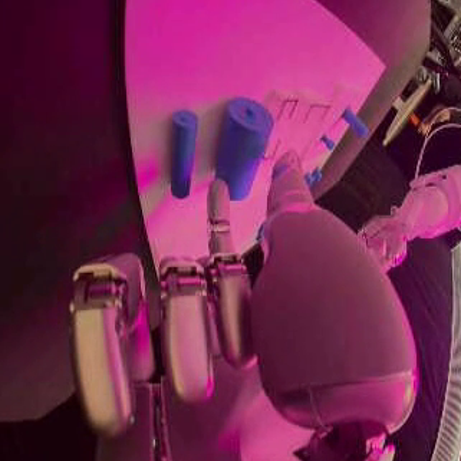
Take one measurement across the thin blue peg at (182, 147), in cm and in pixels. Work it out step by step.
Physical span: about 4.8 cm
Edges: (180, 197), (185, 111)
Span in the image = sqrt((185 - 180)^2 + (197 - 111)^2) = 86 px
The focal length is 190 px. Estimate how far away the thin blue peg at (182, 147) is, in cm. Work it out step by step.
Distance from the camera = focal length * physical span / span in the image = 190 * 4.8 / 86 = 10.6 cm
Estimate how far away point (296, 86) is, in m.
0.156
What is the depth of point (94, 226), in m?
0.103
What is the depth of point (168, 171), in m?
0.124
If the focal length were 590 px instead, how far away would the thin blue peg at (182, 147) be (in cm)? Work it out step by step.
Distance from the camera = focal length * physical span / span in the image = 590 * 4.8 / 86 = 32.9 cm
